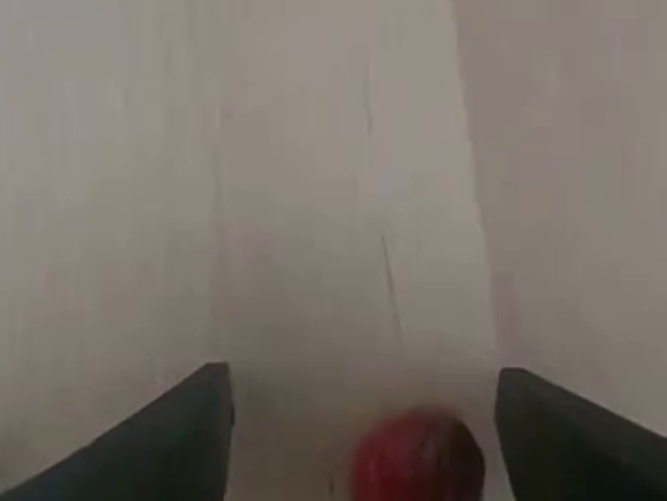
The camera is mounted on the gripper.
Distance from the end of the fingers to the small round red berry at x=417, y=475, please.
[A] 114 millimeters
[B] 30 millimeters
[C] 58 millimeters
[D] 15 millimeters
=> D
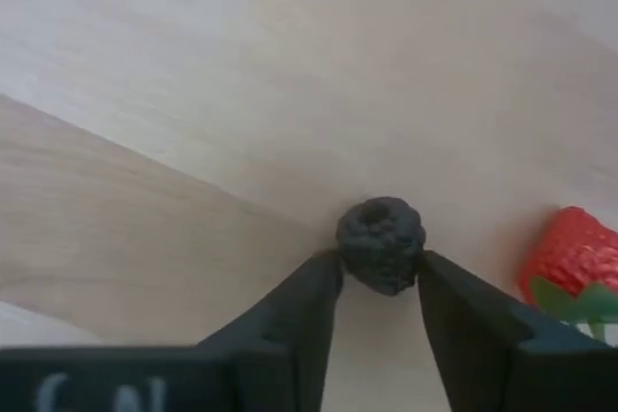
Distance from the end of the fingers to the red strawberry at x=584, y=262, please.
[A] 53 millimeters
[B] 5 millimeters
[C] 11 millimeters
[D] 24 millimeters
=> A
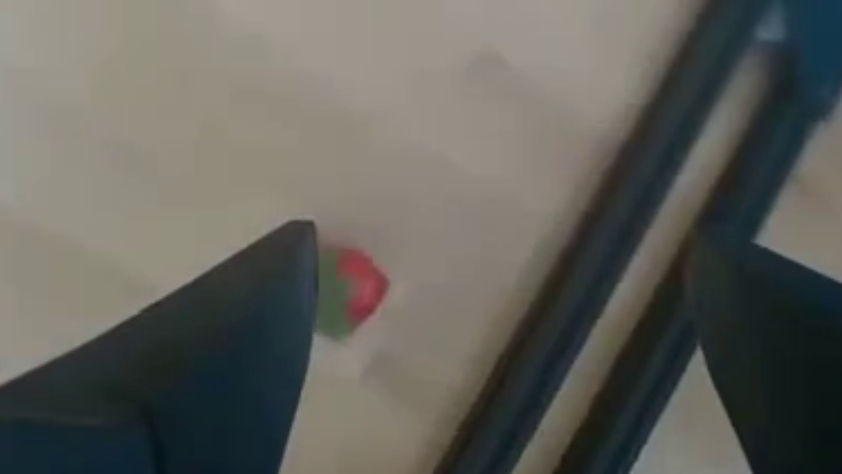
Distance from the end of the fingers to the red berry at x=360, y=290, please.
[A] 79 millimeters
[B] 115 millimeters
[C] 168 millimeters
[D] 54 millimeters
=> C
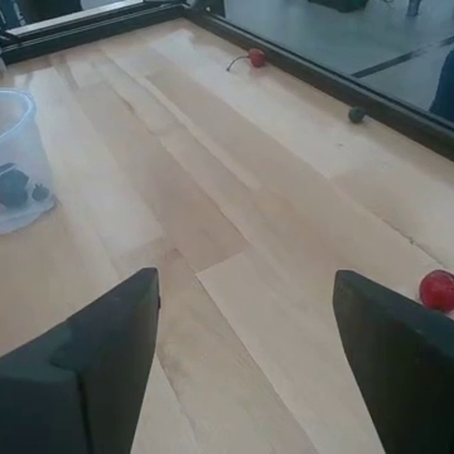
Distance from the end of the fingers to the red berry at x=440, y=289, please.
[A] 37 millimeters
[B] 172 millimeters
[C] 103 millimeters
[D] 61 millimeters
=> B
